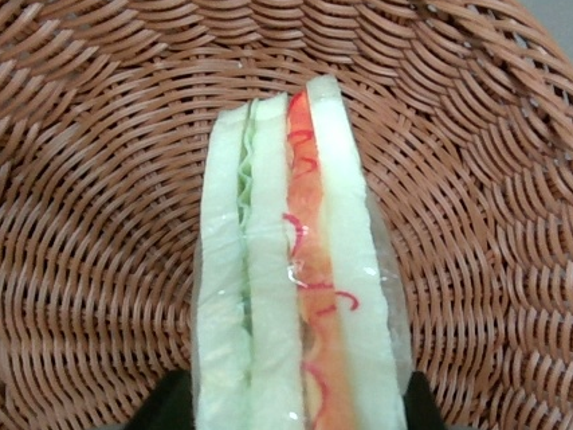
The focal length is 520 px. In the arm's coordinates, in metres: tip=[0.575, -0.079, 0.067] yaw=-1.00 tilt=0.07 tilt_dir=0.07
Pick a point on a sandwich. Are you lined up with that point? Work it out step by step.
Sandwich: pixel (298, 340)
Spot straight below the gripper: (297, 392)
Offset right in the image ≈ 0.001 m
Offset up in the image ≈ 0.026 m
Image right, in the arm's axes = (cos(yaw), sin(yaw)) = (cos(-1.00), sin(-1.00)) = (0.540, -0.841)
Image up, in the arm's axes = (-sin(yaw), cos(yaw)) = (0.841, 0.540)
Move = offset right × image right + offset up × image up = 0.001 × (0.540, -0.841) + 0.026 × (0.841, 0.540) = (0.022, 0.013) m
Goal = tip + move = (0.575, -0.079) + (0.022, 0.013) = (0.597, -0.066) m
Length of the move = √(0.022² + 0.013²) = 0.026 m
Lined up (within 0.02 m)? 0.026 ≥ 0.02, so no
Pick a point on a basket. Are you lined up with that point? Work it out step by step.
Basket: pixel (521, 204)
Spot straight below the gripper: (297, 392)
Offset right in the image ≈ 0.084 m
Offset up in the image ≈ 0.055 m
Image right, in the arm's axes = (cos(yaw), sin(yaw)) = (cos(-1.00), sin(-1.00)) = (0.540, -0.841)
Image up, in the arm's axes = (-sin(yaw), cos(yaw)) = (0.841, 0.540)
Move = offset right × image right + offset up × image up = 0.084 × (0.540, -0.841) + 0.055 × (0.841, 0.540) = (0.092, -0.041) m
Goal = tip + move = (0.575, -0.079) + (0.092, -0.041) = (0.667, -0.120) m
Length of the move = √(0.092² + (-0.041)²) = 0.101 m
Lined up (within 0.02 m)? 0.101 ≥ 0.02, so no
